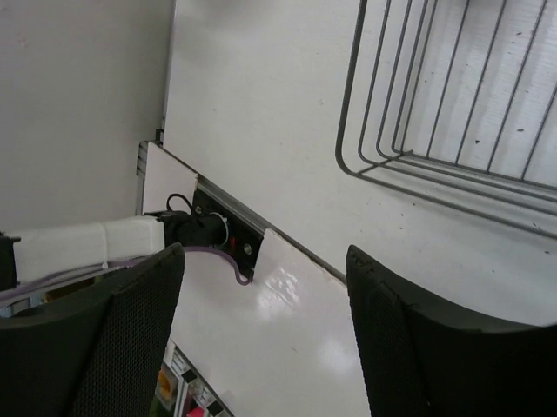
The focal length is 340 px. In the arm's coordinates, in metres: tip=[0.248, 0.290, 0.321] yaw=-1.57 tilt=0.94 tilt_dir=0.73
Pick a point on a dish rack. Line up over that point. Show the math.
Dish rack: pixel (451, 128)
Going straight down, the gripper lands at: (462, 181)
Offset right in the picture: about -0.018 m
Offset up in the picture: about 0.056 m
Picture right, in the arm's axes = (cos(yaw), sin(yaw)) = (cos(-1.57), sin(-1.57)) = (0.001, -1.000)
Picture up, in the arm's axes = (-sin(yaw), cos(yaw)) = (1.000, 0.001)
Move = offset right * picture right + offset up * picture up = -0.018 * (0.001, -1.000) + 0.056 * (1.000, 0.001) = (0.056, 0.018) m
Target = tip + move = (0.248, 0.290) + (0.056, 0.018) = (0.304, 0.308) m
Distance to move = sqrt(0.056^2 + 0.018^2) = 0.059 m
Lined up to begin with (within 0.02 m)? 0.059 >= 0.02, so no
